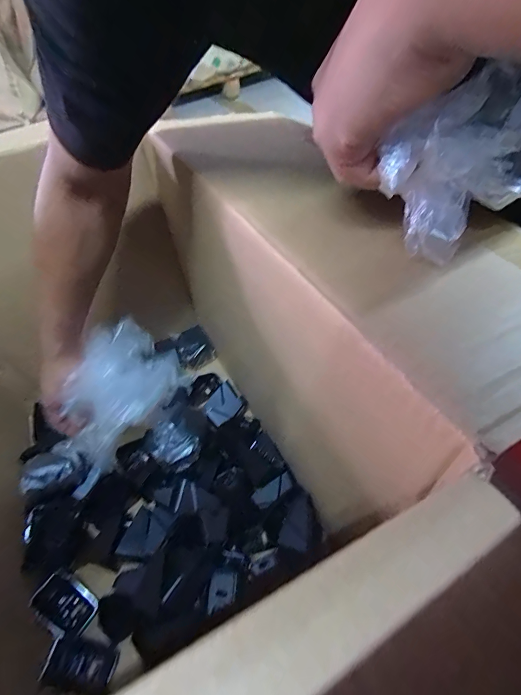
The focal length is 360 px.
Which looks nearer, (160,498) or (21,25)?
(160,498)

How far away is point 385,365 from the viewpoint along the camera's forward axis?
182 millimetres

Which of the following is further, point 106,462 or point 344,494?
point 106,462

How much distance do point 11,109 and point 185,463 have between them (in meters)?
2.575

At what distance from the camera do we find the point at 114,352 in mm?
516

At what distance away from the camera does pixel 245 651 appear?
0.112m

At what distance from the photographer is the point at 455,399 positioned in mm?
162

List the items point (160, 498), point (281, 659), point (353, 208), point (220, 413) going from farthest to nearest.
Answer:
point (220, 413) > point (160, 498) > point (353, 208) > point (281, 659)

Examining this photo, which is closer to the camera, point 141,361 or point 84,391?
point 84,391

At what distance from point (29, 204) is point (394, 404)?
1.693 feet

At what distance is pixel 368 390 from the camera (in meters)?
0.203

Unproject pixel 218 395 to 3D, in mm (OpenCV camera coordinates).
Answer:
(-68, 79, 598)

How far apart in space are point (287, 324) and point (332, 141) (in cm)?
12.3

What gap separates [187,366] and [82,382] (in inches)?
7.93

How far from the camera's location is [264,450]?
53.3cm

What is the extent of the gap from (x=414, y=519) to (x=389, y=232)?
199 mm

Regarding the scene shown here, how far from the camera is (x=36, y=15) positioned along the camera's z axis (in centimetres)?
20.3

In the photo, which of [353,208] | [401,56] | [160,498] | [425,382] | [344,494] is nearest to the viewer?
[401,56]

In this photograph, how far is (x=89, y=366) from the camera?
49.2 centimetres

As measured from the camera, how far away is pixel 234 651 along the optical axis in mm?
112

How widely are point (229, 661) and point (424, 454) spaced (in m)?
0.119

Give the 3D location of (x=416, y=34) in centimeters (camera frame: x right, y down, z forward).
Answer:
(5.5, -11.0, 12.8)

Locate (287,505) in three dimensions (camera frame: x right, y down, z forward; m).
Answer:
(0.035, 0.201, 0.461)
